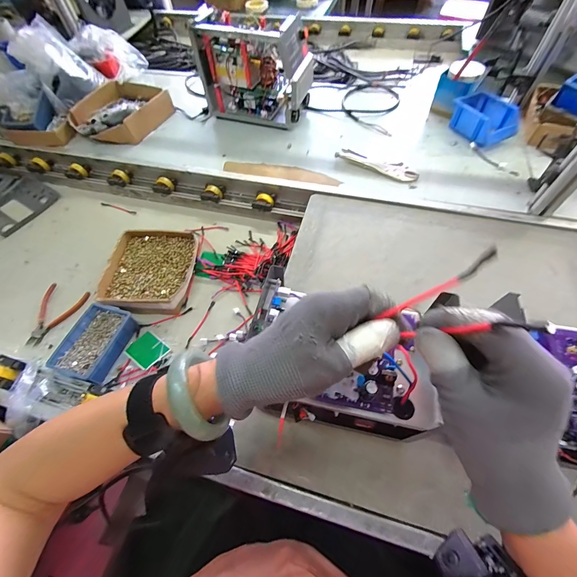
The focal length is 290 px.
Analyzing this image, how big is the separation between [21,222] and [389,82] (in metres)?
1.357

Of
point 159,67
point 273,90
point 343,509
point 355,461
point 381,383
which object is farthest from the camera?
point 159,67

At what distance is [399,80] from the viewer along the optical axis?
1.151m

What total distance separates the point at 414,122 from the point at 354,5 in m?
1.588

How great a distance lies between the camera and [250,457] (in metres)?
0.435

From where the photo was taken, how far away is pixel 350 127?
867 millimetres

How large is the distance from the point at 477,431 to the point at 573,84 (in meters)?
0.962

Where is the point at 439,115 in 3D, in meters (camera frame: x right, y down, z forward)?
(0.441, -0.506, 0.857)

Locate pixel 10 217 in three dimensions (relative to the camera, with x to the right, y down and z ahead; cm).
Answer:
(-81.3, -20.9, 85.7)

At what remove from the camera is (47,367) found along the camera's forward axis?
22.42 inches

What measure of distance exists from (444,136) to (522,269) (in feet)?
1.479

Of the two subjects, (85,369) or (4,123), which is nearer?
(85,369)

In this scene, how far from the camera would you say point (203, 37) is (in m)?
0.742

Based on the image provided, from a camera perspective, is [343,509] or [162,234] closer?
[343,509]

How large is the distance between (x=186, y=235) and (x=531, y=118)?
996 mm

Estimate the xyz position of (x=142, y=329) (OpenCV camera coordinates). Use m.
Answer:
(-0.321, 0.091, 0.645)

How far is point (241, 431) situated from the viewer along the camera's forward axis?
1.484 ft

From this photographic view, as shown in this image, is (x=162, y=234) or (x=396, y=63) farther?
(x=396, y=63)

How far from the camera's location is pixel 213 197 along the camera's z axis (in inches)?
30.82

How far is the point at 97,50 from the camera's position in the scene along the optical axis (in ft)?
3.159

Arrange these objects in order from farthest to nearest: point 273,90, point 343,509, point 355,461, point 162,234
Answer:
point 273,90
point 162,234
point 355,461
point 343,509

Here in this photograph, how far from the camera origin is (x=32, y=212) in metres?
0.877

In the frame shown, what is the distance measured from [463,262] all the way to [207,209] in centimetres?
63.8
